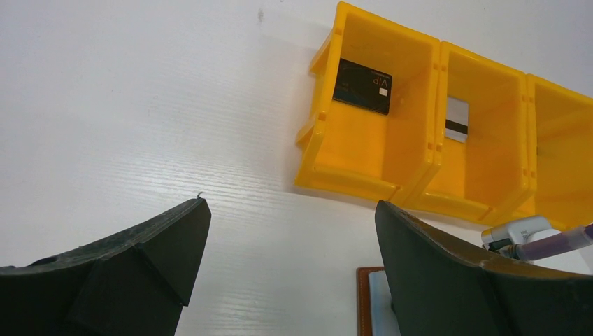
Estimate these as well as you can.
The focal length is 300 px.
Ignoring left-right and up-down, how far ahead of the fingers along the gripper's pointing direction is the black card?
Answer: 0.232 meters
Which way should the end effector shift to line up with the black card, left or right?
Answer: right
